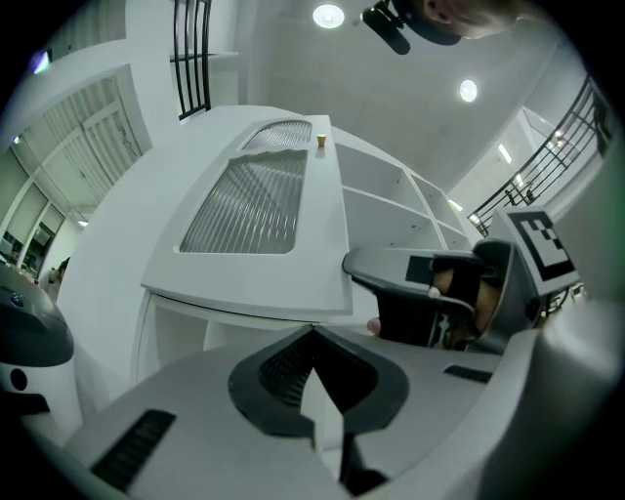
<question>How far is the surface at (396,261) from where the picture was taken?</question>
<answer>0.097 metres.</answer>
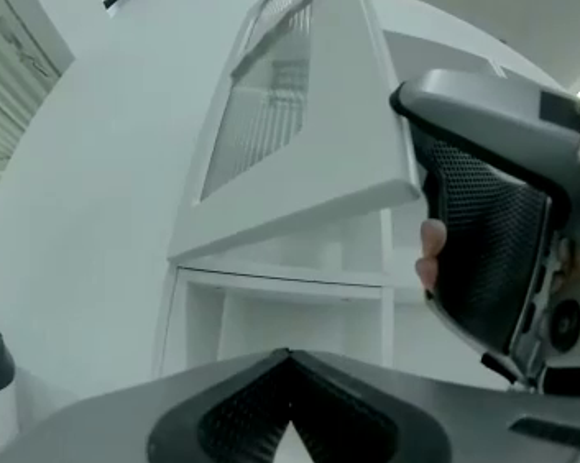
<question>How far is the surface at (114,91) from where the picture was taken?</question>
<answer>0.794 metres.</answer>
